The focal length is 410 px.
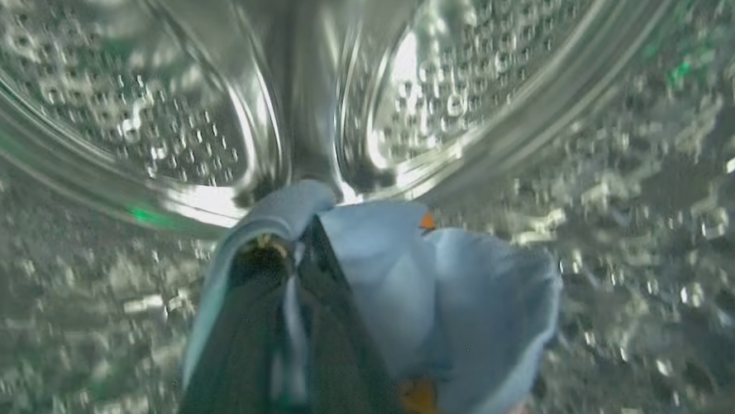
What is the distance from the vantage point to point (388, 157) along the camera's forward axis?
0.333 m

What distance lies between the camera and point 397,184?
1.136 feet

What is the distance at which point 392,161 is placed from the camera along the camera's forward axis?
0.335 metres

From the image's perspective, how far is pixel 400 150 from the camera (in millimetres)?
330

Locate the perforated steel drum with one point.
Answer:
[90,53]

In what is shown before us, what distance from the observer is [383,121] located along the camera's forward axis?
31.2 cm
